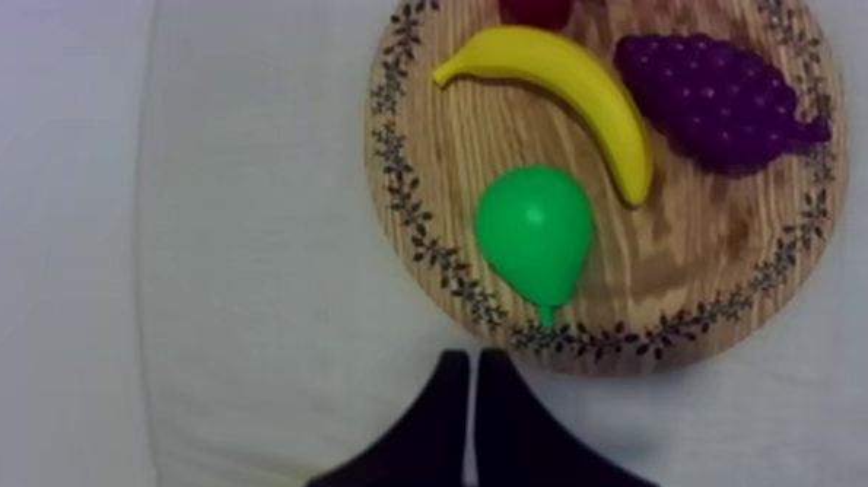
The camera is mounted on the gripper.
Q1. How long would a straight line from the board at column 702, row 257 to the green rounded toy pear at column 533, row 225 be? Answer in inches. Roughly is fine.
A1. approximately 5 inches

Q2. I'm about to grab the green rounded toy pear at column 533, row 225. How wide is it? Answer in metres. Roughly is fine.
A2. approximately 0.07 metres

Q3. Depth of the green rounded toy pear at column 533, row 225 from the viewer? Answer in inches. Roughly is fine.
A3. approximately 12 inches

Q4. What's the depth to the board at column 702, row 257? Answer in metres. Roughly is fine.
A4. approximately 0.34 metres

